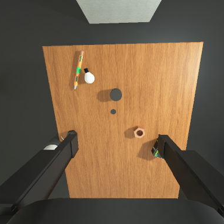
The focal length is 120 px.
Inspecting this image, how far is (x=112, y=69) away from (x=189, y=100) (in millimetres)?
293

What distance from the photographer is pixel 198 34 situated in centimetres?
105.0

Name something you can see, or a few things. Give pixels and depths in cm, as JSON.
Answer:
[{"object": "coin", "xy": [113, 111], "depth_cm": 44.1}, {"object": "bulb", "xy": [89, 76], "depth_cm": 38.2}, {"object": "marker", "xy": [78, 69], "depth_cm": 39.5}, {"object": "nut", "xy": [140, 134], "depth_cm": 45.4}, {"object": "cylinder", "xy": [115, 94], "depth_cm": 39.9}]

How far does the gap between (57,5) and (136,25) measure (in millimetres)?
700

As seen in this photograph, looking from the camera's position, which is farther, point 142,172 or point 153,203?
point 142,172

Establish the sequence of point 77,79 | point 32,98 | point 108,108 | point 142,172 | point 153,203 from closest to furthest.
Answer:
point 153,203 → point 77,79 → point 108,108 → point 142,172 → point 32,98

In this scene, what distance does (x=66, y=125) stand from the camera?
47.0cm

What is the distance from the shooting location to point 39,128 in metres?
1.417

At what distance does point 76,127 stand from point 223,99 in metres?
1.508

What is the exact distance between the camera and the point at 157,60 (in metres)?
0.384

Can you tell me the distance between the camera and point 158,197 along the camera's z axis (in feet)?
1.813

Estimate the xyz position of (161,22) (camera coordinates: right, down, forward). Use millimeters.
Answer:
(442, -793, 1042)

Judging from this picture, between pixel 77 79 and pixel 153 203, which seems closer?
pixel 153 203

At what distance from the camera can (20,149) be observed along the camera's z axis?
1.515 metres

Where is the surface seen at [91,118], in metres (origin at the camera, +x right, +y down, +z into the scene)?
(-0.077, 0.025, 0.456)

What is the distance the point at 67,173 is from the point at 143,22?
1269mm

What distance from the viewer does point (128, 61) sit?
1.280ft

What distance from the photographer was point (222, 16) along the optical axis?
39.30 inches
